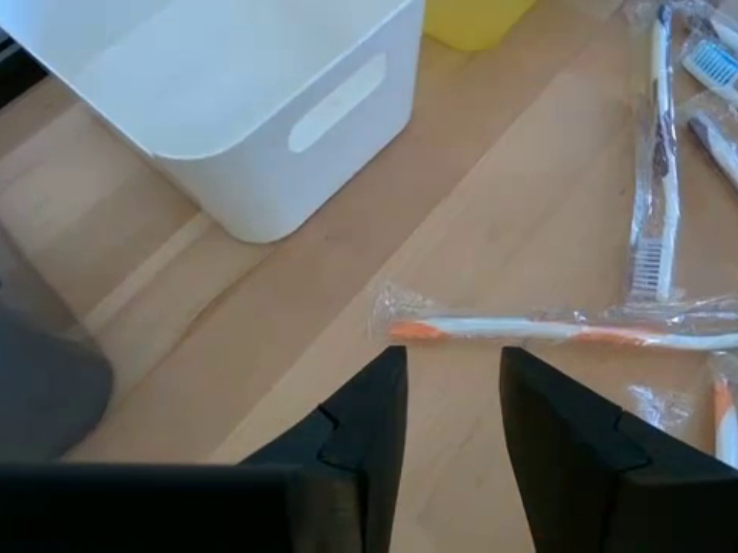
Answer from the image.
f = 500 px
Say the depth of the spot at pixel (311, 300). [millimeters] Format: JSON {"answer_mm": 235}
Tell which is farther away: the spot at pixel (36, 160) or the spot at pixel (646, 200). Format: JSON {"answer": "spot at pixel (36, 160)"}
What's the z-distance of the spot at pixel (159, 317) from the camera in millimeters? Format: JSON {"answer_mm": 240}
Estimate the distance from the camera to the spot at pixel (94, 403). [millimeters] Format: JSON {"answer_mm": 217}
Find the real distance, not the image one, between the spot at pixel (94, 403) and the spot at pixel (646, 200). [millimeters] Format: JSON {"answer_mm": 269}
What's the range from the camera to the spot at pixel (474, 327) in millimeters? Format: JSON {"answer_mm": 214}
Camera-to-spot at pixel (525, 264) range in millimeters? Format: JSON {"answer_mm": 231}
